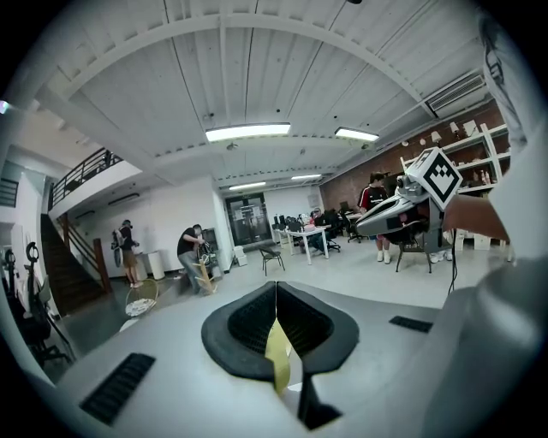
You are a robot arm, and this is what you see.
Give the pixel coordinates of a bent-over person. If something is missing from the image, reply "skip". <190, 254>
